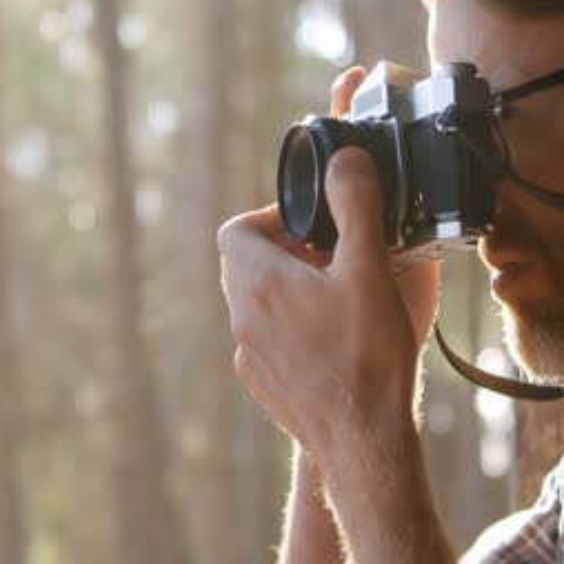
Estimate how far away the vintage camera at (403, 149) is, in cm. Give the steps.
Opposite edges: (276, 178), (493, 179)
Real span ≈ 24.1 cm
Span in the image = √((493 - 276)² + (179 - 178)²) = 217 px
Focal length ≈ 1910 px
Depth = focal length · real span / span in the image = 1910 · 24.1 / 217 = 212.1 cm
